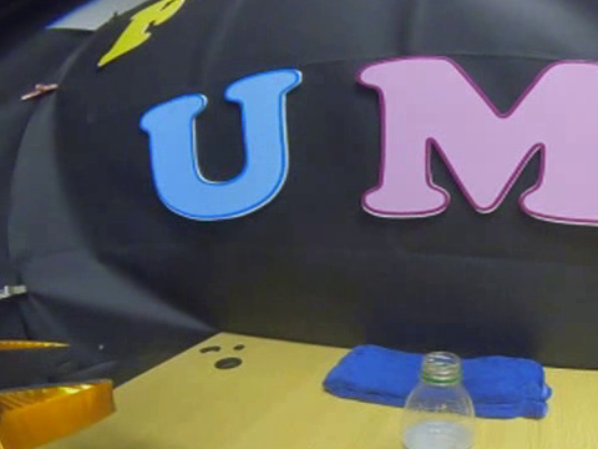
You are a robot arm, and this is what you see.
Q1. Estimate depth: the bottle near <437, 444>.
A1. 25.3 centimeters

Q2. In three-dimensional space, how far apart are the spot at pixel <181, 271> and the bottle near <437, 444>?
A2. 61.7 centimeters

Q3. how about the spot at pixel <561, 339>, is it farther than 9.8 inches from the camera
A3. Yes

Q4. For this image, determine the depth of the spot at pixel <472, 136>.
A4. 52.7 centimeters

